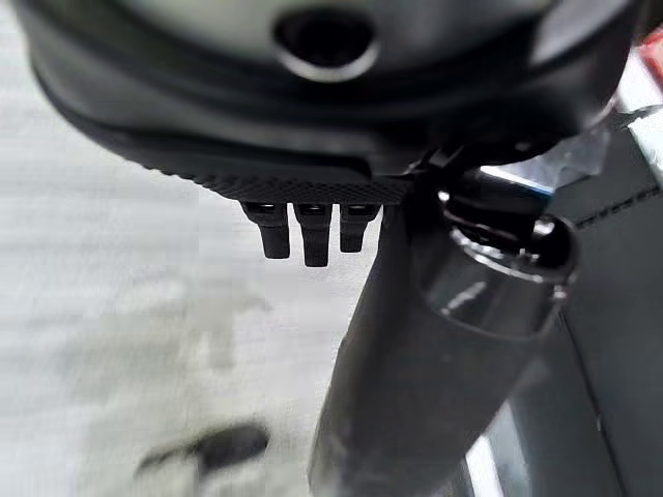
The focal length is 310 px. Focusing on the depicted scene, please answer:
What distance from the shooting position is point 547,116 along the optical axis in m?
0.050

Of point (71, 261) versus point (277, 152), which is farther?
point (71, 261)

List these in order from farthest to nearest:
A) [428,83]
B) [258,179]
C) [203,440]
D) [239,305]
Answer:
[239,305], [203,440], [258,179], [428,83]

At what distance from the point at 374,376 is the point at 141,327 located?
1.940 ft

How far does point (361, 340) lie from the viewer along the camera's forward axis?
0.073 m

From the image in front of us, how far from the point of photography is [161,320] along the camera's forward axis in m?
0.546

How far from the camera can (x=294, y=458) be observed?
552 mm

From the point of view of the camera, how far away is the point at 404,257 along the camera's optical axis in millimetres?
61

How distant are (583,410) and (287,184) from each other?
2.569ft

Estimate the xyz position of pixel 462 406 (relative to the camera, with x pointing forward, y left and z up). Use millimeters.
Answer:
(63, -23, -29)

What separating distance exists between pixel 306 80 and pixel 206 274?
0.609 m

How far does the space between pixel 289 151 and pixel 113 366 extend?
0.605m

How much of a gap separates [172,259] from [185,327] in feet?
0.426

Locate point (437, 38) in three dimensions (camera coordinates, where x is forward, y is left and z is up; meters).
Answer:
(0.041, -0.012, 0.029)

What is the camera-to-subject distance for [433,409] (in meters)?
0.064

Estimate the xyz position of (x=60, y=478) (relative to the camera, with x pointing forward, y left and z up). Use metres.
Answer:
(0.439, 0.413, -0.314)

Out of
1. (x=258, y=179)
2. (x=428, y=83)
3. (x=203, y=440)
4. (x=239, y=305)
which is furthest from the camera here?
(x=239, y=305)

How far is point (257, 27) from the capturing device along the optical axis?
41mm

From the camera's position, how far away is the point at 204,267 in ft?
1.960

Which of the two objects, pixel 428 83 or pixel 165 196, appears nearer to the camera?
pixel 428 83

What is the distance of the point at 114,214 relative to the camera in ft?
1.879

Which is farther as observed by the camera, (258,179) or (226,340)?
(226,340)
